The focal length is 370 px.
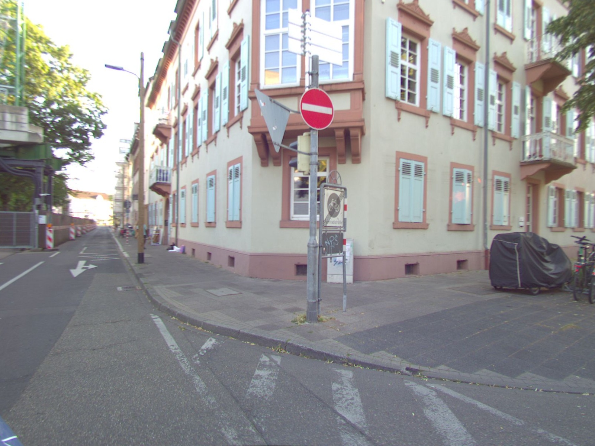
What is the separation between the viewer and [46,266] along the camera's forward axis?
41.1ft

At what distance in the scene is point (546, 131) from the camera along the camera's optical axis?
15160 mm

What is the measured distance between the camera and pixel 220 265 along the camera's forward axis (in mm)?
11818

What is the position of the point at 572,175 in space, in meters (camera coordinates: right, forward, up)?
(12.07, 17.17, 2.02)

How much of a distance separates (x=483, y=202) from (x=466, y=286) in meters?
4.70

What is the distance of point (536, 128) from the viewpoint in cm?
1515

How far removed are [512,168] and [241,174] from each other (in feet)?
31.7

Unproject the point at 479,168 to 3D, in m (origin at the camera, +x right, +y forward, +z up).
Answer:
(5.78, 12.22, 1.68)

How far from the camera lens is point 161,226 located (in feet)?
80.3

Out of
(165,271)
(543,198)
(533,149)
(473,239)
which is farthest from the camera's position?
(543,198)

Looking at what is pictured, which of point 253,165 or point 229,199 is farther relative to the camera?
point 229,199

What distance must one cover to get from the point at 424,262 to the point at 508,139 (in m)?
6.15

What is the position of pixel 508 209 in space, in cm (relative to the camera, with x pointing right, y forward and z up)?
(729, 1340, 46)

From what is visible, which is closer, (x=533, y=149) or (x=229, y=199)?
(x=229, y=199)

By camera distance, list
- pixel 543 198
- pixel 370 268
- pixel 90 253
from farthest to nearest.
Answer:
pixel 90 253, pixel 543 198, pixel 370 268

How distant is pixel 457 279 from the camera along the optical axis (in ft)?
32.5

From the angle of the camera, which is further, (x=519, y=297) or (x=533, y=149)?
(x=533, y=149)

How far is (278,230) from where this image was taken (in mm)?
9458

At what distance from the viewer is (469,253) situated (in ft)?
38.4

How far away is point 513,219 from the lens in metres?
13.6

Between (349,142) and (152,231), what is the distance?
64.0 feet

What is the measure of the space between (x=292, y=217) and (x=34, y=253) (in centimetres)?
1613

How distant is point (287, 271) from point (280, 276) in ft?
0.69
